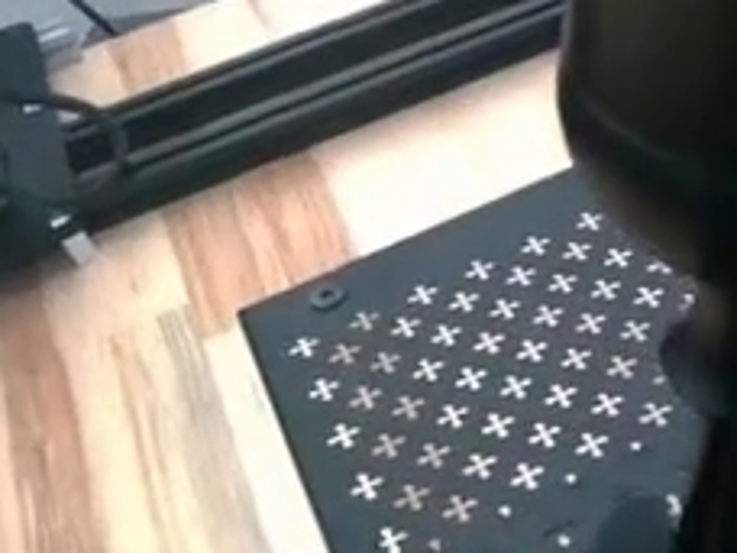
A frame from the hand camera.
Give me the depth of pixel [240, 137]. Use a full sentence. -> From the viewpoint of this photo, pixel [240, 137] is 56.4 cm away.
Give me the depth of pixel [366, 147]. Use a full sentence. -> From the viewpoint of this photo, pixel [366, 147] is 56.0 cm away.
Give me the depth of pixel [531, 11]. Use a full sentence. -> From the viewpoint of this photo, pixel [531, 11] is 57.9 cm away.
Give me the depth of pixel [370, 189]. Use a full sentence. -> From the viewpoint of this photo, pixel [370, 189] is 53.4 cm away.
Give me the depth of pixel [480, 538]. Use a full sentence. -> From the viewpoint of this photo, pixel [480, 538] is 21.8 cm away.
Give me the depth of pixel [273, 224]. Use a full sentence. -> From the viewpoint of this photo, pixel [273, 224] is 53.5 cm away.
